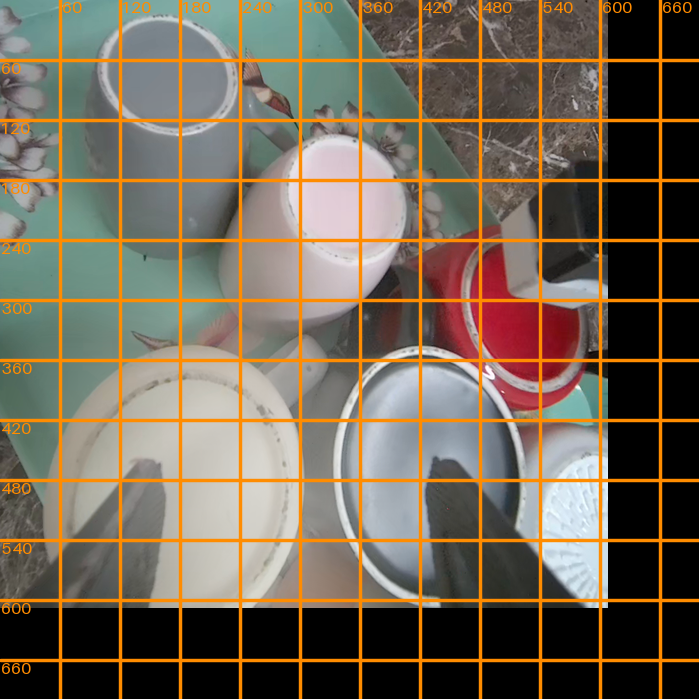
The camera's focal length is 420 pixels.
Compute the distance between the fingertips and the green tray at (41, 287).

It measures 185 millimetres.

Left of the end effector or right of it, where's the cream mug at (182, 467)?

Left, as far as I can tell.

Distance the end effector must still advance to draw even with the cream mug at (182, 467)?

The cream mug at (182, 467): 22 millimetres.

